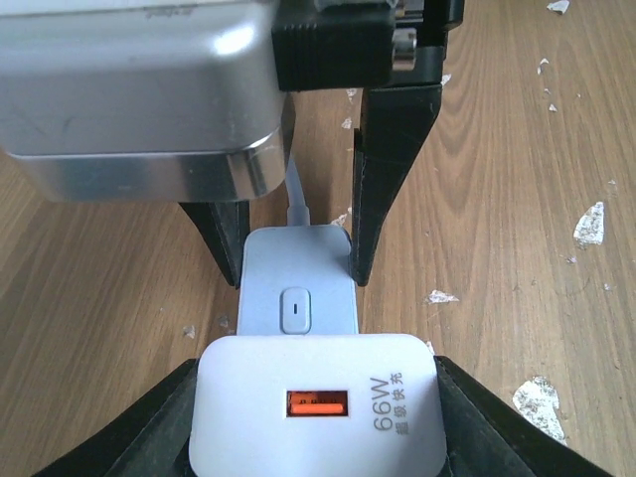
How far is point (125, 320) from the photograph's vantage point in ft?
0.569

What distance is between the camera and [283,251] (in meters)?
0.156

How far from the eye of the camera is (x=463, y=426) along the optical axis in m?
0.072

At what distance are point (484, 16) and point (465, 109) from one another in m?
0.090

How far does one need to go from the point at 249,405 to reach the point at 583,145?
0.226 metres

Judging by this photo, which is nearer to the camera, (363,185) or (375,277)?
(363,185)

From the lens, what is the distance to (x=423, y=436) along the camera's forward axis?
0.076 m

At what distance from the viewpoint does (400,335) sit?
3.38 inches

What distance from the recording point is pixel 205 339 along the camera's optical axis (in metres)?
0.169

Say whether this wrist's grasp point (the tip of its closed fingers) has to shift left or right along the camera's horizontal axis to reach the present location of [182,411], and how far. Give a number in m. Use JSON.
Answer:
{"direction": "left", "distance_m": 0.027}

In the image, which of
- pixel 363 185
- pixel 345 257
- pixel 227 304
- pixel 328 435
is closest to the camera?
pixel 328 435

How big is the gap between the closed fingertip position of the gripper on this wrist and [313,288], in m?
0.055

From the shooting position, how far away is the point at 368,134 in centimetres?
10.8

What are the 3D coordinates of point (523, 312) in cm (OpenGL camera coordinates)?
(9.1, -3.1, -17.1)

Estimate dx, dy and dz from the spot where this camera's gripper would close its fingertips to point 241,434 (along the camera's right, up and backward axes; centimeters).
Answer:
(-1.5, -0.3, 1.9)

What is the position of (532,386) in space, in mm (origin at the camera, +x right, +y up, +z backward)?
(88, -59, -158)

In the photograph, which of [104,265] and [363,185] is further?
[104,265]

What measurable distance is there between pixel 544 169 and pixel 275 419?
0.645 feet

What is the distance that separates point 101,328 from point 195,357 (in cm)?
4.5

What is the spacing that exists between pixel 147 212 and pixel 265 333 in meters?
0.103

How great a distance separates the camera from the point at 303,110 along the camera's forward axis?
227mm

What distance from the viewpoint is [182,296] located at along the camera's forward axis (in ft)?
0.584

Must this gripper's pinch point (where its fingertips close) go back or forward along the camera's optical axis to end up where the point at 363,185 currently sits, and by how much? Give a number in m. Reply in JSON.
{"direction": "forward", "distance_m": 0.024}

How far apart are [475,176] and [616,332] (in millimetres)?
95

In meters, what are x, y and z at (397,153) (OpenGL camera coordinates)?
(0.023, 0.026, -0.112)

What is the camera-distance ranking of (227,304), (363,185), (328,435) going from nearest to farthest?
(328,435) → (363,185) → (227,304)

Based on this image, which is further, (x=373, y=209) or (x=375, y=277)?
(x=375, y=277)
